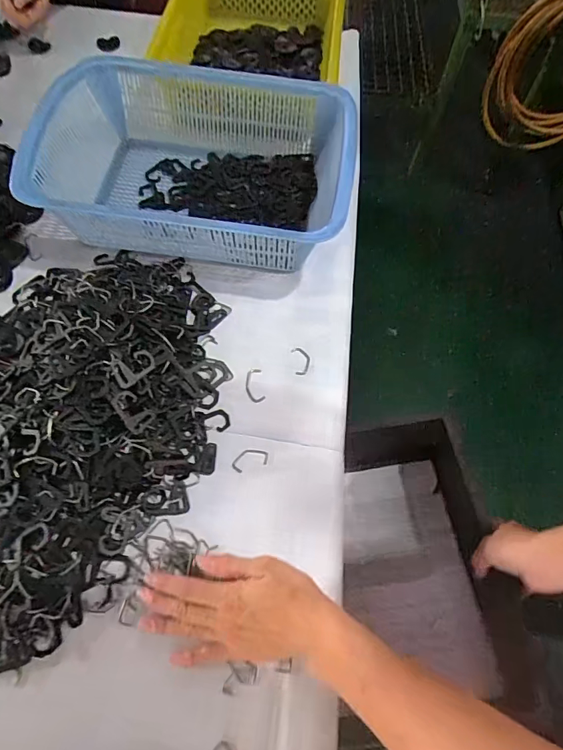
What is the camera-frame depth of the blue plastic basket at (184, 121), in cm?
53.8
